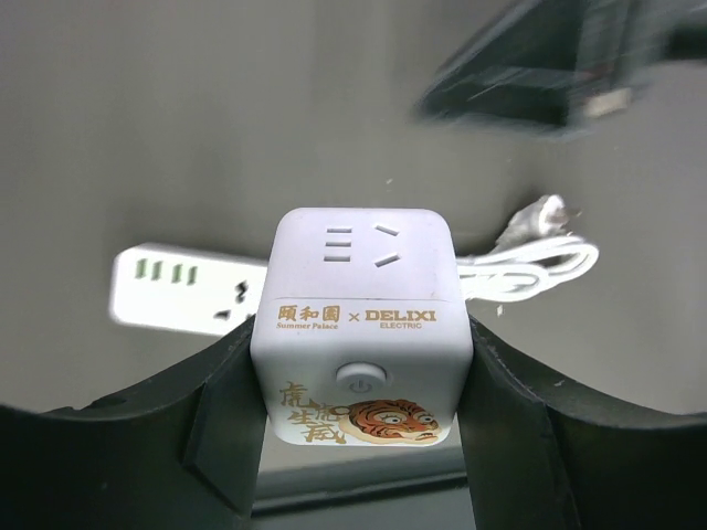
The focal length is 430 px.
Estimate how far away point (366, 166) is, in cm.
32.4
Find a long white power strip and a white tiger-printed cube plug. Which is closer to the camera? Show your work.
Long white power strip: pixel (168, 287), depth ≈ 28.1 cm
White tiger-printed cube plug: pixel (361, 350), depth ≈ 10.5 cm
Comparison: 10.5 < 28.1
Closer: white tiger-printed cube plug
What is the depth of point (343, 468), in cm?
35.7
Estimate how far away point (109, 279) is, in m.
0.30
